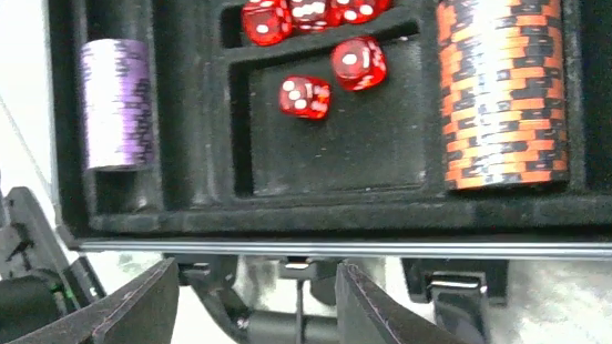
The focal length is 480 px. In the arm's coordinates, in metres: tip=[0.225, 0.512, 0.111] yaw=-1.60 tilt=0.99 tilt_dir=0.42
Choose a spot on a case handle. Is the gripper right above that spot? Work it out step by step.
Case handle: pixel (284, 336)
Where the gripper would land: (322, 258)
Offset right in the image ≈ -0.037 m
Offset up in the image ≈ -0.043 m
Image right, in the arm's axes = (cos(yaw), sin(yaw)) = (cos(-1.60), sin(-1.60)) = (-0.029, -1.000)
Image up, in the arm's axes = (-sin(yaw), cos(yaw)) = (1.000, -0.029)
Move = offset right * image right + offset up * image up = -0.037 * (-0.029, -1.000) + (-0.043) * (1.000, -0.029) = (-0.042, 0.038) m
New position = tip + move = (0.225, 0.512) + (-0.042, 0.038) = (0.183, 0.550) m
Distance to move = sqrt((-0.042)^2 + 0.038^2) = 0.057 m
Lined up (within 0.02 m)? 0.057 >= 0.02, so no
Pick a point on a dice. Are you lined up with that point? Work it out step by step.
Dice: pixel (316, 26)
Where the gripper would land: (322, 258)
Offset right in the image ≈ -0.018 m
Offset up in the image ≈ 0.101 m
Image right, in the arm's axes = (cos(yaw), sin(yaw)) = (cos(-1.60), sin(-1.60)) = (-0.029, -1.000)
Image up, in the arm's axes = (-sin(yaw), cos(yaw)) = (1.000, -0.029)
Move = offset right * image right + offset up * image up = -0.018 * (-0.029, -1.000) + 0.101 * (1.000, -0.029) = (0.102, 0.015) m
New position = tip + move = (0.225, 0.512) + (0.102, 0.015) = (0.327, 0.527) m
Distance to move = sqrt(0.102^2 + 0.015^2) = 0.103 m
Lined up (within 0.02 m)? 0.103 >= 0.02, so no
